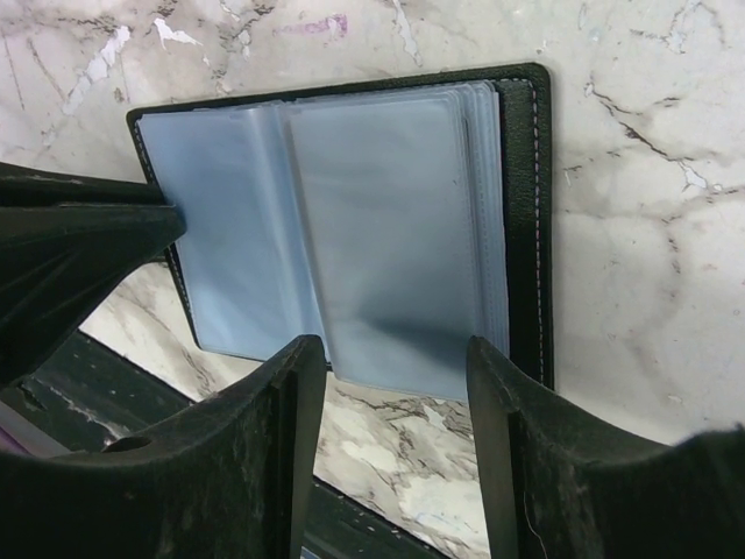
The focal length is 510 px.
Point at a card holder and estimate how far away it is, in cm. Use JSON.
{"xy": [373, 183], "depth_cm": 14.5}
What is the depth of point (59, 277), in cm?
16.3
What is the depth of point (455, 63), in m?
0.131
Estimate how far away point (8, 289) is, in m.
0.153
